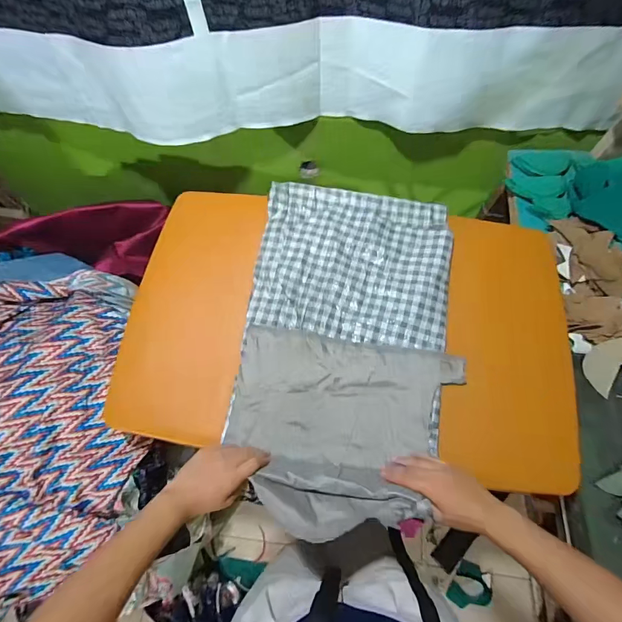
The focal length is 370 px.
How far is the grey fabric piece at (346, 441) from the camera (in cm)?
54.3
